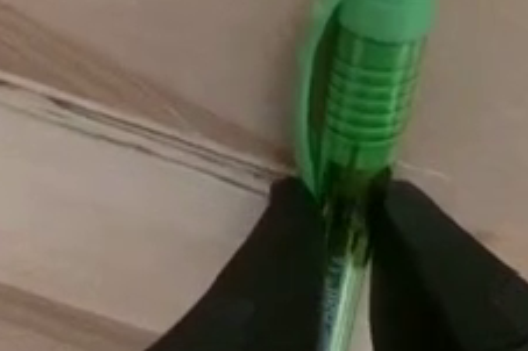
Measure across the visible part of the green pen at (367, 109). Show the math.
Physical size ≈ 1.2 cm
Opposite edges: (300, 94), (407, 118)
Size in the image = √((407 - 300)² + (118 - 94)²) = 110 px
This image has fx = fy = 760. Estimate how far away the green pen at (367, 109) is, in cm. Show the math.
Distance = focal length · physical size / size in the image = 760 · 1.2 / 110 = 8.3 cm
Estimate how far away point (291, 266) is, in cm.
7.6
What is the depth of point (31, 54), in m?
0.090
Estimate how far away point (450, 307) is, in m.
0.066
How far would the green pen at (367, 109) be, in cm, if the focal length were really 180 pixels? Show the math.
Distance = focal length · physical size / size in the image = 180 · 1.2 / 110 = 2.0 cm
